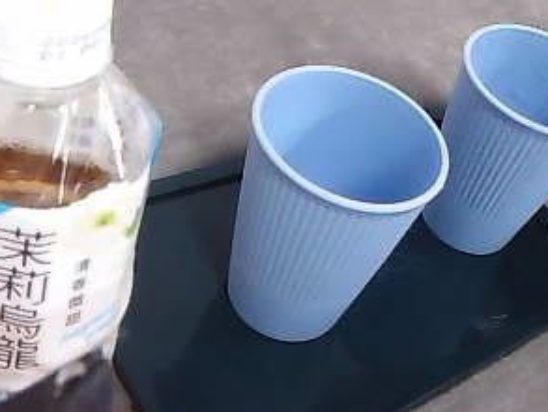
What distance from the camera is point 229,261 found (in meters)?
0.429

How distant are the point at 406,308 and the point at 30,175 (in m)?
0.260

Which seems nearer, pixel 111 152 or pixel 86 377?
pixel 86 377

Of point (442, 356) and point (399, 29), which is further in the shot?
point (399, 29)

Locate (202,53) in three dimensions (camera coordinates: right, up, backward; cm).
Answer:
(-4.3, 9.5, -53.5)

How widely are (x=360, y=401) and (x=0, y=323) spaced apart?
197 millimetres

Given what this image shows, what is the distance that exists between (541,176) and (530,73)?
0.217 ft

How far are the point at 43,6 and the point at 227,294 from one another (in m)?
0.238

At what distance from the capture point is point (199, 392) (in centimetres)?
37.7

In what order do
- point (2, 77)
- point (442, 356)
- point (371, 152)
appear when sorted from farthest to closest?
1. point (442, 356)
2. point (371, 152)
3. point (2, 77)

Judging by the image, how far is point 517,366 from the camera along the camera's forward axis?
0.427 meters

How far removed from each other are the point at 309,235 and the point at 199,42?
0.244m

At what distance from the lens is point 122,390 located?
37.5cm

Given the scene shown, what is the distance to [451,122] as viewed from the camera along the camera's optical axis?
42.6 centimetres

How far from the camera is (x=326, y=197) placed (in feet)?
1.039

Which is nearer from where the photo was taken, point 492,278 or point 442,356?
point 442,356

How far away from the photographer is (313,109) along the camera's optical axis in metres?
0.374

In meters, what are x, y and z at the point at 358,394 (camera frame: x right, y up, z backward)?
(0.039, -0.086, -0.393)

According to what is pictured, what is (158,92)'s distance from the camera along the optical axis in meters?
0.501

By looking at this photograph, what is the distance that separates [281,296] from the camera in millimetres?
374

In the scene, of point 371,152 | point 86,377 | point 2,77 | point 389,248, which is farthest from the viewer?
point 371,152

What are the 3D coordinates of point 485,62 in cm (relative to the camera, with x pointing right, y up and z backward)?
(11.0, 7.5, -43.4)

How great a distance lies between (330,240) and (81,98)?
0.148 meters
